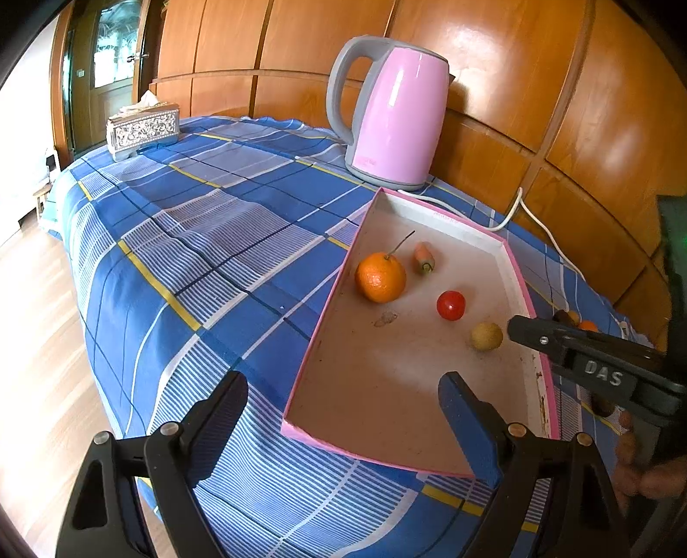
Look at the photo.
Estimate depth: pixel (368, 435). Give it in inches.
5.1 in
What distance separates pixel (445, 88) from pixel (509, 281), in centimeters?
29.2 cm
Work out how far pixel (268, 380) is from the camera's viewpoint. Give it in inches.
5.7 in
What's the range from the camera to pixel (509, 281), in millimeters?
261 mm
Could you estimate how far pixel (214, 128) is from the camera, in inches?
20.9 in
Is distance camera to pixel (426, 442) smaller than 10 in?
yes
